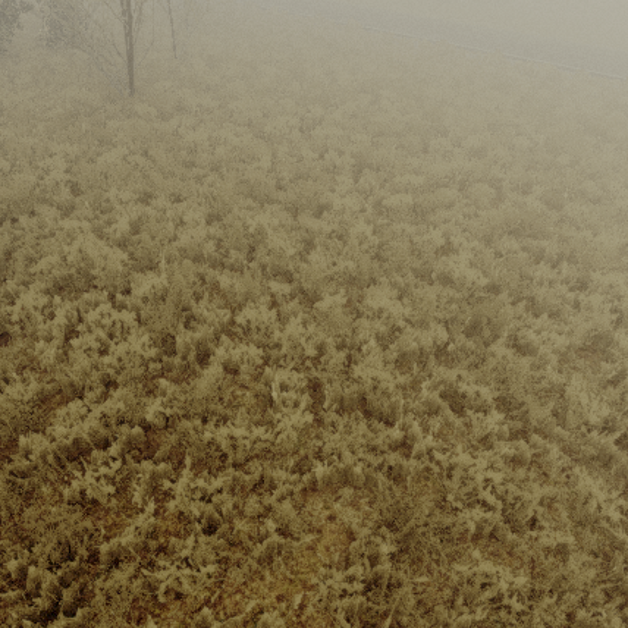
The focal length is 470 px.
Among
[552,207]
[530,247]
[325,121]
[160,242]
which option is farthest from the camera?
[325,121]

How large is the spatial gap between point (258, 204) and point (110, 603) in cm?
672

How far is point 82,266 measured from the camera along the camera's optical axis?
7.08m

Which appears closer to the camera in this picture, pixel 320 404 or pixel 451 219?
pixel 320 404

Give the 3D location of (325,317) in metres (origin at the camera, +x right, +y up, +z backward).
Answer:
(0.14, -0.04, -6.50)

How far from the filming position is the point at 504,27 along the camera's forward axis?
29.3 meters

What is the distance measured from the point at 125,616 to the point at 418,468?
302cm

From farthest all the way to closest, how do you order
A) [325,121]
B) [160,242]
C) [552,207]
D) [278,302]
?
[325,121]
[552,207]
[160,242]
[278,302]

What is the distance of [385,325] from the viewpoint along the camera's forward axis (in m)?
6.75

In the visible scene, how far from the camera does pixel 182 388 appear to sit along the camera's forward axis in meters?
5.54

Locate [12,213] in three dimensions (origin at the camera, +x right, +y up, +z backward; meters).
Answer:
(-5.44, 1.83, -8.24)

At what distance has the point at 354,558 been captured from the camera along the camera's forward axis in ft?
14.1

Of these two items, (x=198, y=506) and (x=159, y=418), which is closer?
(x=198, y=506)

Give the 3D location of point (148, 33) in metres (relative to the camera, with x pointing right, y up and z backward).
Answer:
(-7.46, 12.70, -20.40)

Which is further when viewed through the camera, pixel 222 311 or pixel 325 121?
pixel 325 121

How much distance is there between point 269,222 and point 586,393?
5.33 metres

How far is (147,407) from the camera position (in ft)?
17.1

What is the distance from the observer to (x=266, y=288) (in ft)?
23.4

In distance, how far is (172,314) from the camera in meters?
6.53

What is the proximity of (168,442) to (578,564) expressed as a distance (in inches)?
161

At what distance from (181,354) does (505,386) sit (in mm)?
4008

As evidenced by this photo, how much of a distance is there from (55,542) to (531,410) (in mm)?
5016

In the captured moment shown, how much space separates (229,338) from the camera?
6.63 meters
